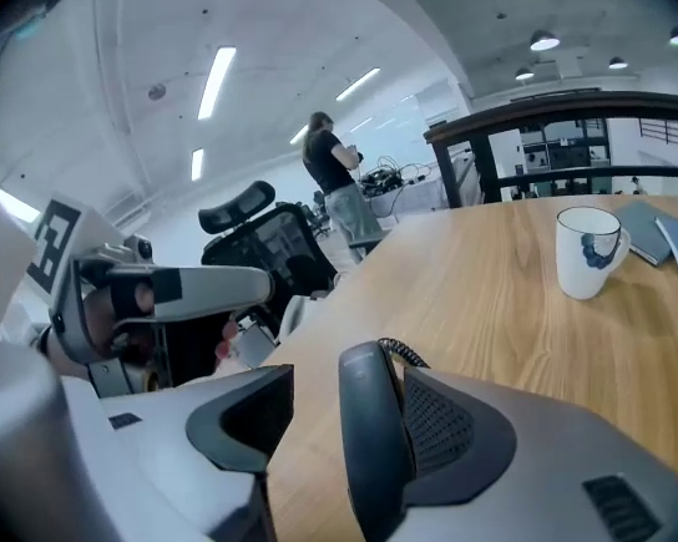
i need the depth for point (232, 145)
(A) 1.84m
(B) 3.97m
(B) 3.97m
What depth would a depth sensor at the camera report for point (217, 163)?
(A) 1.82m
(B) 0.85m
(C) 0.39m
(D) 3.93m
(D) 3.93m
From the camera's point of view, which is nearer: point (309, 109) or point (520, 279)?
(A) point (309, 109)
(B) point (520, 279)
(B) point (520, 279)
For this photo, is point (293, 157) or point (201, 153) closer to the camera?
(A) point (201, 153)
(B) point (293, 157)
(A) point (201, 153)
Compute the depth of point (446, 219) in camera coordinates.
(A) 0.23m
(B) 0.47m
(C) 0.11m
(B) 0.47m
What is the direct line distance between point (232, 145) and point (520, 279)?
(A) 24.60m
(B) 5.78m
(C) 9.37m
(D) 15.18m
(B) 5.78m
